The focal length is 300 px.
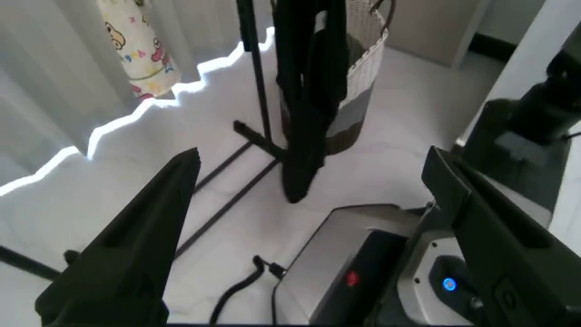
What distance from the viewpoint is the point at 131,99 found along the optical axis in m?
1.225

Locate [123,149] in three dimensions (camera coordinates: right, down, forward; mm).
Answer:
(-644, -69, 1165)

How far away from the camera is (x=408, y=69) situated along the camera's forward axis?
1.438m

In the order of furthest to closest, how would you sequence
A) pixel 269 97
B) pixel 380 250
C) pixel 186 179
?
pixel 269 97 > pixel 380 250 > pixel 186 179

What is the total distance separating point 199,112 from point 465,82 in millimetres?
1234

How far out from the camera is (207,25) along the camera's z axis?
1.325 metres

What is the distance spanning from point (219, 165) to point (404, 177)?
680 millimetres

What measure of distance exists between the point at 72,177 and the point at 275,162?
0.751 meters

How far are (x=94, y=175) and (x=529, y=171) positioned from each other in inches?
49.85

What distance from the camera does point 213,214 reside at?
0.989 metres

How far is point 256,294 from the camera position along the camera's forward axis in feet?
2.757

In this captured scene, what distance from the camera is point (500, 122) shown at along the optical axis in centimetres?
53.3

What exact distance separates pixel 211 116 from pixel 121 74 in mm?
373

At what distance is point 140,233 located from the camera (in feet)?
0.474

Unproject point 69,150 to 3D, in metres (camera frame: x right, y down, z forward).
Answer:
(-0.850, -0.065, 1.150)

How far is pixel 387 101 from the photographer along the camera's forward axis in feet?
4.297

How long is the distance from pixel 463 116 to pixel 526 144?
83.2 cm

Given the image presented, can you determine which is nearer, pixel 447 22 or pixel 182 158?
pixel 182 158

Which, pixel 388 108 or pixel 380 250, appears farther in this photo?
pixel 388 108

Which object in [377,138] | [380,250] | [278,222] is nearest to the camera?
[380,250]

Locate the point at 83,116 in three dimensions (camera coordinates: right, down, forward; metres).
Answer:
(-0.774, -0.191, 1.116)

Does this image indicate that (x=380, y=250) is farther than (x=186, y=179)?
Yes

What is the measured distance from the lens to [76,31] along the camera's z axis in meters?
0.959
